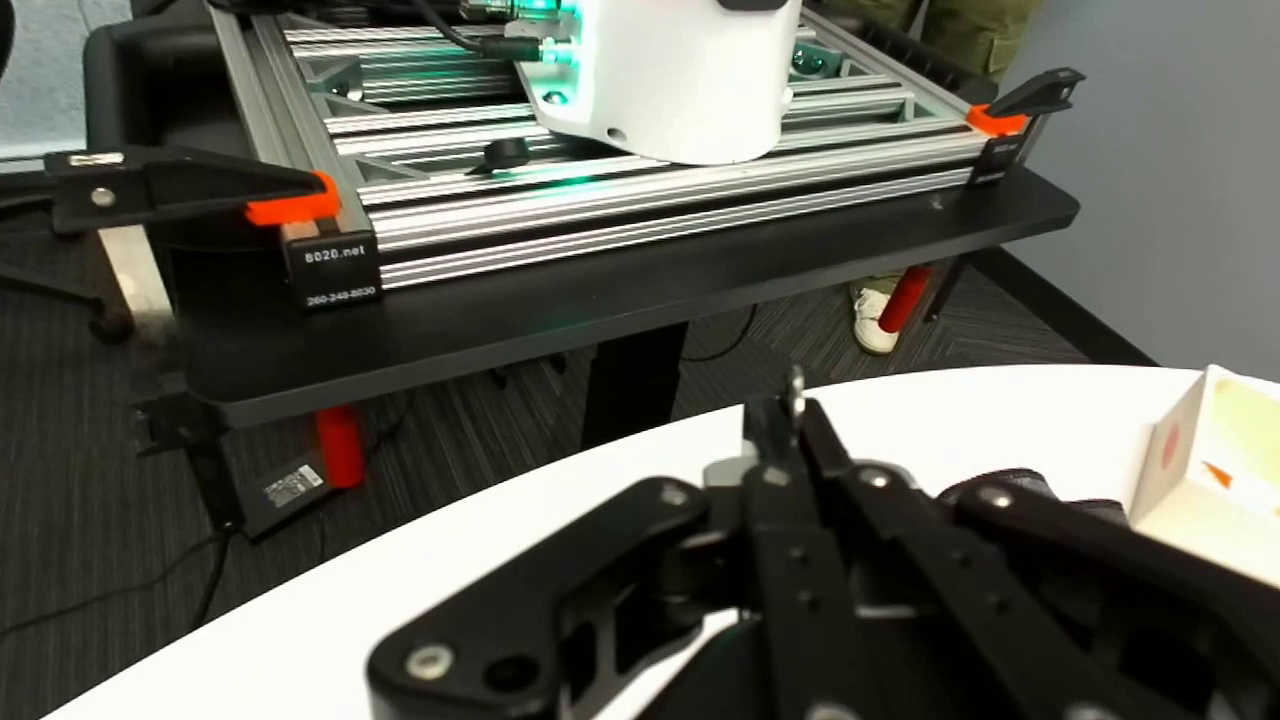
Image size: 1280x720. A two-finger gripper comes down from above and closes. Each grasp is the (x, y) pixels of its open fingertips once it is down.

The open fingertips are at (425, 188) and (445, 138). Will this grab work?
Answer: No

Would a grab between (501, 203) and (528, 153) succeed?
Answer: Yes

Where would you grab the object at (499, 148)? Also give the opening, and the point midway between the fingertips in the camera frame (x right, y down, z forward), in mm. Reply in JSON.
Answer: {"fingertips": [[465, 193], [540, 157]], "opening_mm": 56, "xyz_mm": [-73, -98, 381]}

